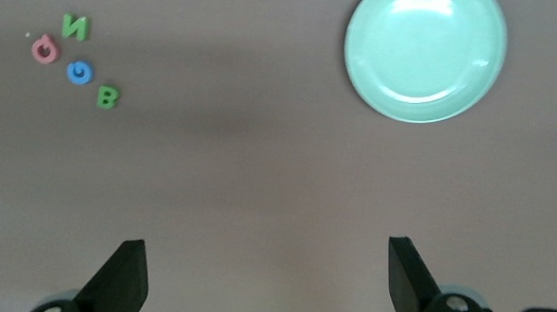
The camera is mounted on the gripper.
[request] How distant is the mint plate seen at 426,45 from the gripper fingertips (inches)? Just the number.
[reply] 17
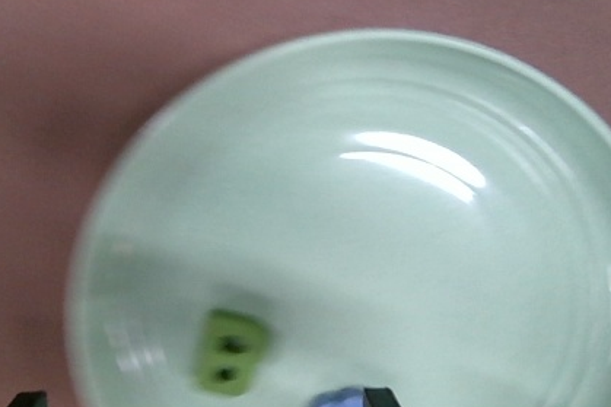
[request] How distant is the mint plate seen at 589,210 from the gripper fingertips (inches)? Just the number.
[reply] 5
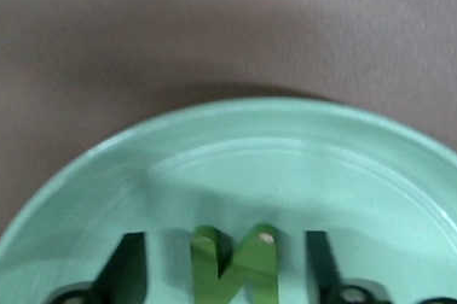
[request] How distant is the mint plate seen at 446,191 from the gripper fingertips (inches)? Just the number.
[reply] 3
